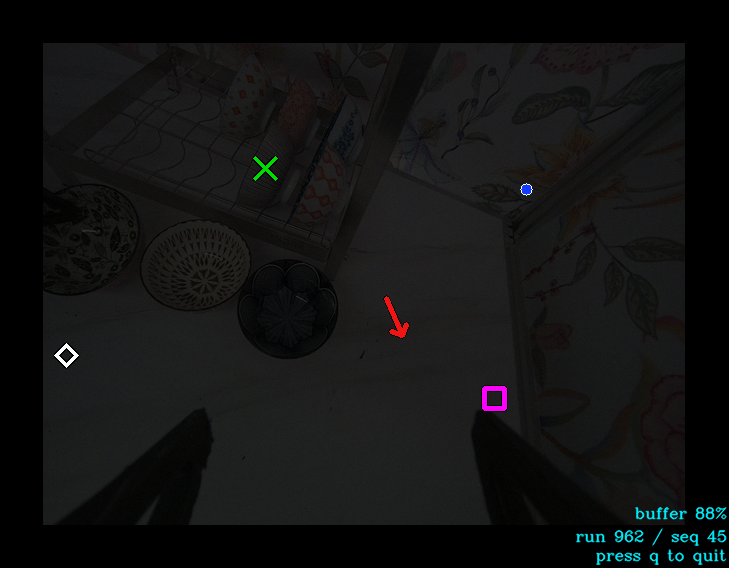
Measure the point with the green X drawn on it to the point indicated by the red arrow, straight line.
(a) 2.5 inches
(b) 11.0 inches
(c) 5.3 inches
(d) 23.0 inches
b
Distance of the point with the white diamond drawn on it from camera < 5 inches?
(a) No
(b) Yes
a
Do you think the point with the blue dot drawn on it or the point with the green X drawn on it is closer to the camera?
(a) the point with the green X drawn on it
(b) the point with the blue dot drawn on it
a
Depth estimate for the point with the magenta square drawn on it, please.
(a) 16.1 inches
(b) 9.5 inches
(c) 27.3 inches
a
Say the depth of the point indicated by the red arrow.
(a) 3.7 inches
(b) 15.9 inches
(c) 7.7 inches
b
